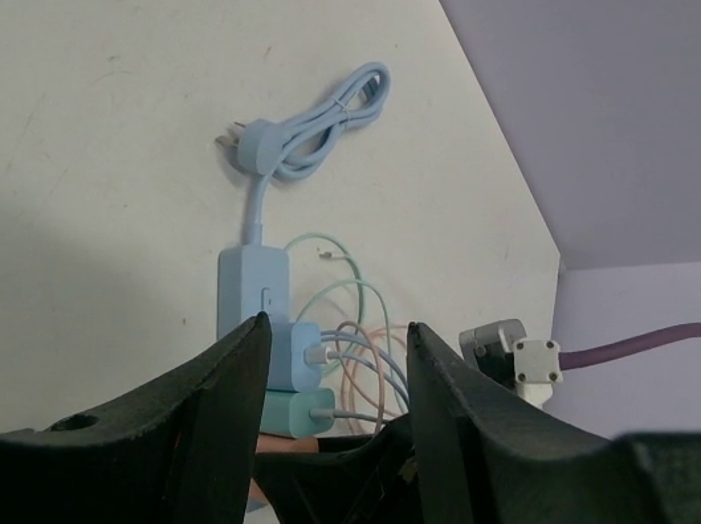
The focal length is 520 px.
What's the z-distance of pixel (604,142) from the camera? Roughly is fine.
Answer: 78cm.
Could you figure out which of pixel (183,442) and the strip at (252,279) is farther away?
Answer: The strip at (252,279).
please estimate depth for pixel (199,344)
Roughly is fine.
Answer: 34cm.
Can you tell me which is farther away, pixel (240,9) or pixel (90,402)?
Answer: Pixel (240,9).
